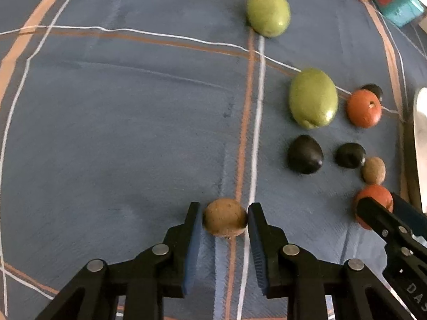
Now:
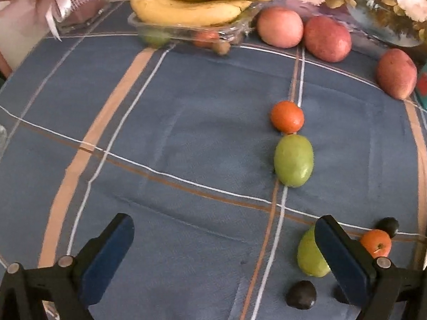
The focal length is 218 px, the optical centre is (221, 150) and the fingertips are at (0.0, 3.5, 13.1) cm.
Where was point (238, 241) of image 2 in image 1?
[216, 88]
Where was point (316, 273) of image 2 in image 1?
[319, 118]
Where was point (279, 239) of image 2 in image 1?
[264, 88]
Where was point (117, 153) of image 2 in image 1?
[63, 24]
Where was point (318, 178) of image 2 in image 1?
[293, 36]
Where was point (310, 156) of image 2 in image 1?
[286, 5]
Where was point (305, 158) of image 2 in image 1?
[283, 5]
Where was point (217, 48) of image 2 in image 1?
out of view
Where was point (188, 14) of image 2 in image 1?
out of view
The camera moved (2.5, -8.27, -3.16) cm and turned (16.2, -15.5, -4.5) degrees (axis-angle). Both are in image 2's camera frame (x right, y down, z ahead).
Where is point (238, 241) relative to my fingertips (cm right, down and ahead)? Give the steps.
In image 1: (216, 88)
Lens distortion: too large to triangulate
Estimated depth ≈ 18.8 cm
Right of the camera ≈ 1.6 cm
Down from the camera ≈ 8.5 cm
Offset = (right, down, depth) − fingertips = (1.6, 8.5, 18.8) − (0.0, 3.5, 13.1) = (1.6, 5.0, 5.7) cm
If I closed now, would that point be between the fingertips? no
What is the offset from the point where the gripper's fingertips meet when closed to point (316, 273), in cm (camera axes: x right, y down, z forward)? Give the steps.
In image 1: (319, 118)
Lens distortion: too large to triangulate
Estimated depth ≈ 15.2 cm
Right of the camera ≈ 8.1 cm
Down from the camera ≈ 10.5 cm
Offset = (right, down, depth) − fingertips = (8.1, 10.5, 15.2) − (0.0, 3.5, 13.1) = (8.1, 7.0, 2.1) cm
If I closed now, would that point be between the fingertips? no
